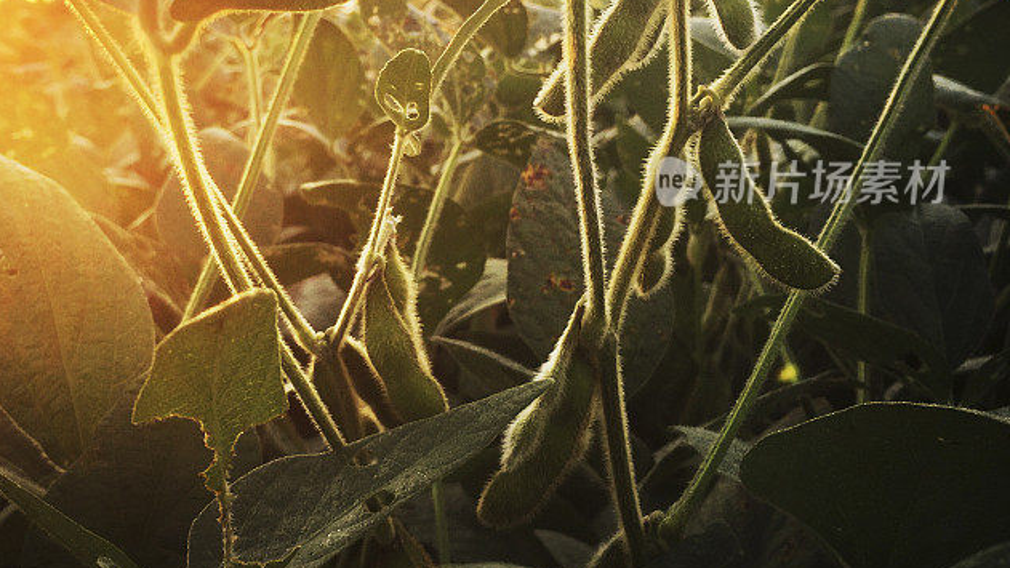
Depth check: which is nearer the camera, the spot at pixel x=288, y=263 or the backlit leaf at x=40, y=300?
=> The backlit leaf at x=40, y=300
I need the actual distance from the dark silhouetted leaf at x=341, y=490 to the spot at pixel x=737, y=212, not the on-screen one. Use centimeters.
=> 10.0 centimeters
Looking at this photo, would you say the spot at pixel x=80, y=256 is nearer to the camera than the spot at pixel x=807, y=488?
=> No
I want to know how far the green soybean pod at x=543, y=437 is from the camera. Use centimeters.
=> 22.0 centimeters
Quick one: depth of the dark silhouetted leaf at x=341, y=490 in centimeters?
=> 19.3 centimeters
